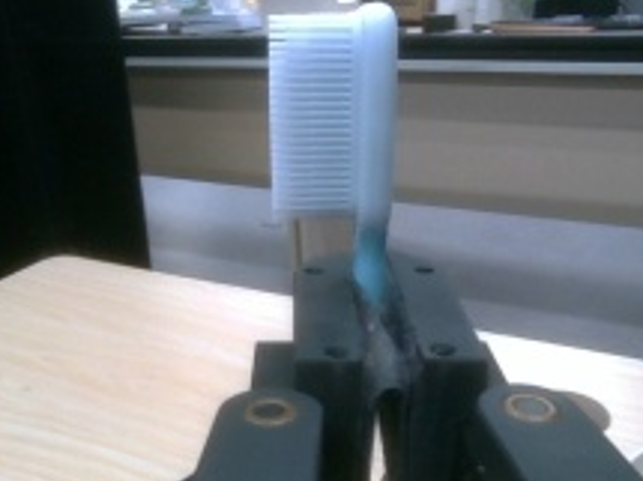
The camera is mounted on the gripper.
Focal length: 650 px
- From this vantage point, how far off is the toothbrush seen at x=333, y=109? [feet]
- roughly 0.3 ft
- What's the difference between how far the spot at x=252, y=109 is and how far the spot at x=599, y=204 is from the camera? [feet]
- roughly 0.8 ft
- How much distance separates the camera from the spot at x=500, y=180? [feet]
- roughly 5.3 ft
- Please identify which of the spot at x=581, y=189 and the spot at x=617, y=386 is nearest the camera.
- the spot at x=617, y=386
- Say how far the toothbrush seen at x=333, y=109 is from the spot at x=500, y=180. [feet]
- roughly 5.2 ft
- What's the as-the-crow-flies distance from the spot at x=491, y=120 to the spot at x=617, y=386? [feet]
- roughly 4.0 ft
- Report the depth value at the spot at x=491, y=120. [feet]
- roughly 5.1 ft
